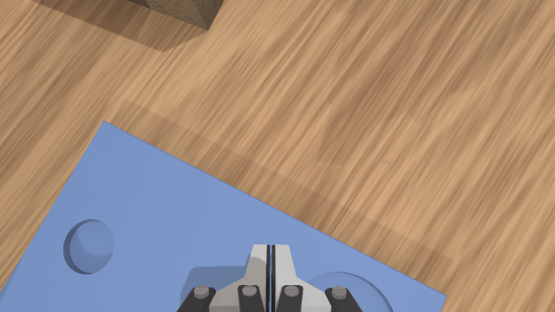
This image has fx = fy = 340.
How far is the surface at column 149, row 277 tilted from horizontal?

0°

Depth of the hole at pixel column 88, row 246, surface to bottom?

0.2 inches

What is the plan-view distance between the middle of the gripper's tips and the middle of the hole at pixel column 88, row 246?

3.8 inches

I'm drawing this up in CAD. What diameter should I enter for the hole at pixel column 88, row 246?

1.1 inches

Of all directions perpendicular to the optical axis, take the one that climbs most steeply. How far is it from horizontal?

12°

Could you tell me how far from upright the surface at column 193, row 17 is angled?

0°

